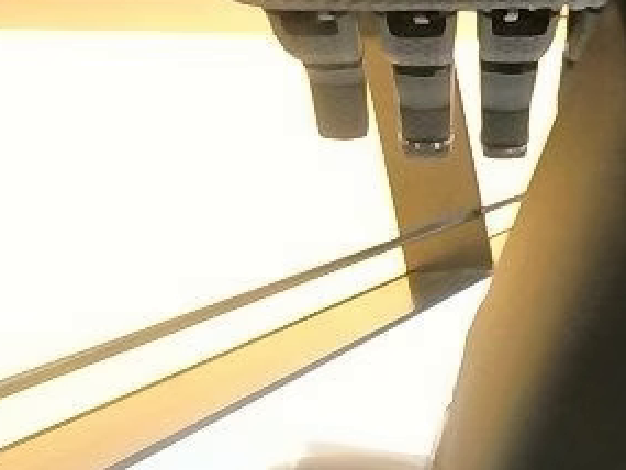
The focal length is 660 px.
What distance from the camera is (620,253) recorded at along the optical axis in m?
0.054

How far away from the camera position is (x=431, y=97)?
0.172 m

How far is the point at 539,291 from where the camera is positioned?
6.4 centimetres

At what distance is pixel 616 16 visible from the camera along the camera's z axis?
0.055 meters

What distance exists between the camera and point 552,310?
6.2 cm

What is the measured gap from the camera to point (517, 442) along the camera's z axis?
0.070 m

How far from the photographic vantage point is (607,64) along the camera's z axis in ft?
0.179

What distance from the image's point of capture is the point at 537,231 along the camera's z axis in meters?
0.065

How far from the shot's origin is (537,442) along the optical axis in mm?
68
